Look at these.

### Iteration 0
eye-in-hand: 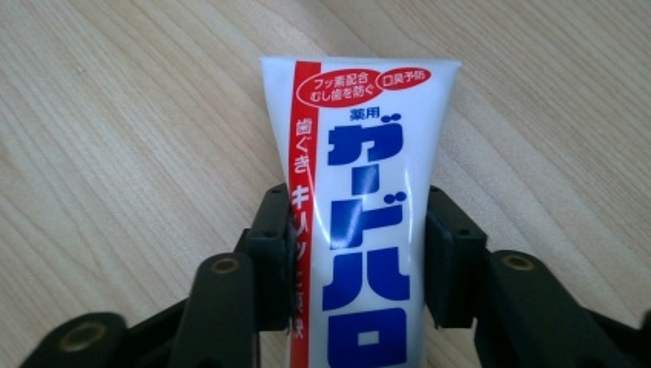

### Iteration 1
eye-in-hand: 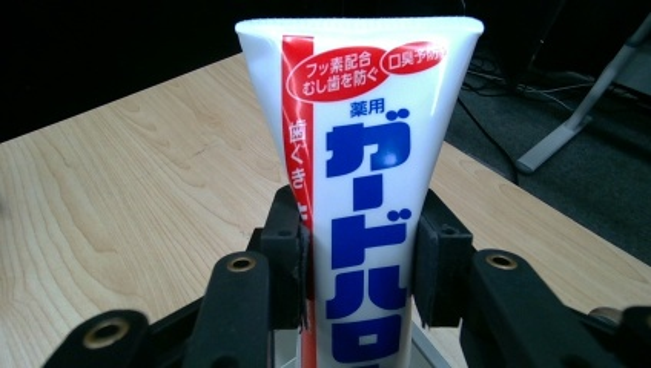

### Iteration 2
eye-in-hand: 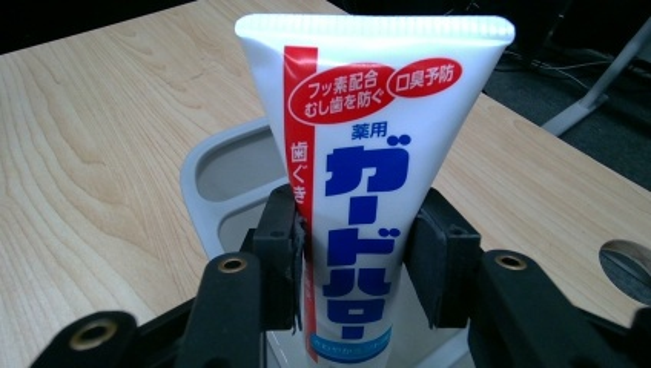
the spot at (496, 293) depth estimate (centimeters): 6.1
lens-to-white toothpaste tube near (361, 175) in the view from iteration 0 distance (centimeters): 7.8
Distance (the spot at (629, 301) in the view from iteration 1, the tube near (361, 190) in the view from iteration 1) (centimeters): 32.5
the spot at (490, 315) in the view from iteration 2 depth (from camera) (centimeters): 6.4
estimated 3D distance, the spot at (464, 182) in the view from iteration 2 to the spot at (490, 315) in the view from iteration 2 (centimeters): 23.3
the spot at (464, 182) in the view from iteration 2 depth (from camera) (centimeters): 27.9
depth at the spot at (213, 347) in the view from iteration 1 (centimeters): 4.8
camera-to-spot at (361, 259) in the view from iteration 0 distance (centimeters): 7.6
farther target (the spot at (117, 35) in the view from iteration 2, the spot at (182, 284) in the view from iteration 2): spot at (117, 35) in the view from iteration 2
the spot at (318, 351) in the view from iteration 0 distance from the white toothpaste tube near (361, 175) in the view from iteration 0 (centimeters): 4.1
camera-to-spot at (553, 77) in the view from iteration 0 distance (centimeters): 12.2
